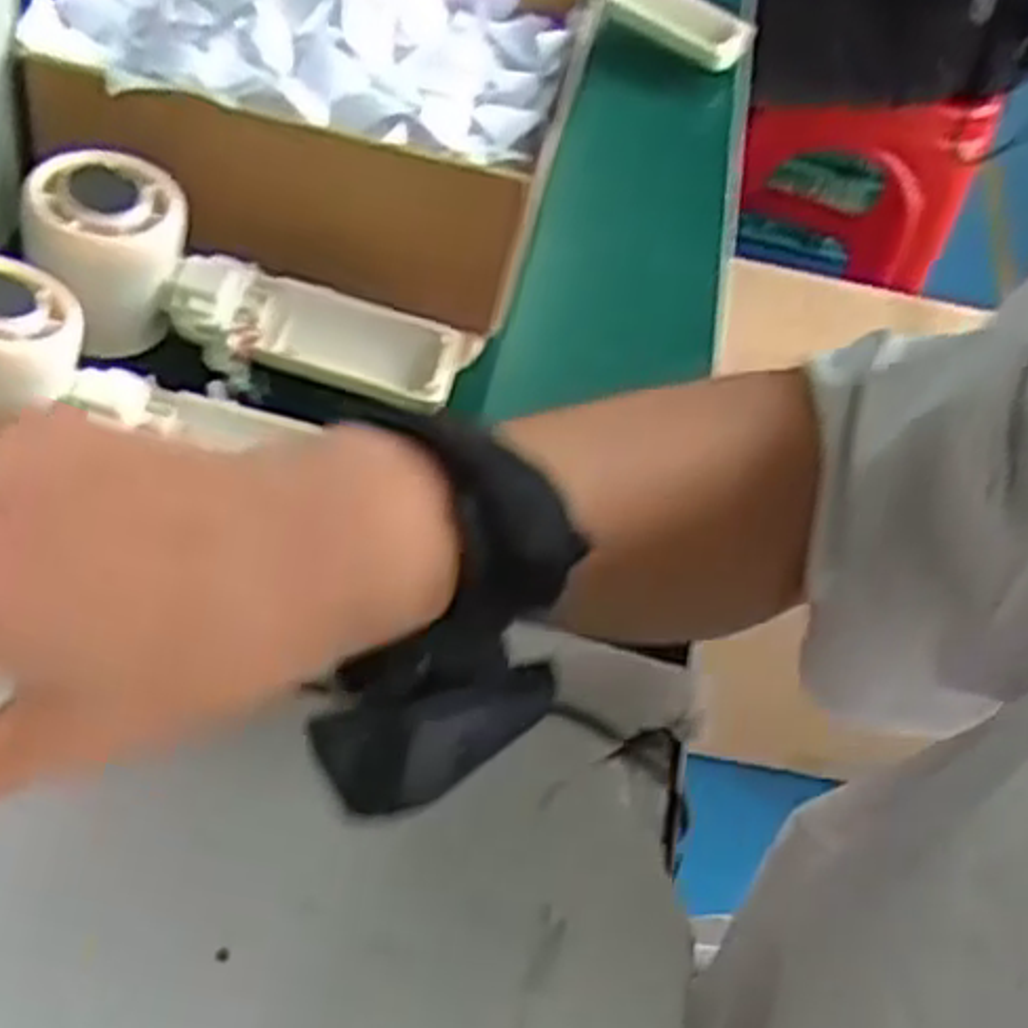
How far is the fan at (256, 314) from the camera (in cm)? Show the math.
Opposite edges: (24, 179), (444, 405)
Actual span ≈ 18.0 cm
Span in pixels = √((444 - 24)² + (405 - 179)²) = 477 px
Focal length ≈ 1270 px
Distance = focal length × actual span / span in pixels = 1270 × 18.0 / 477 = 47.9 cm
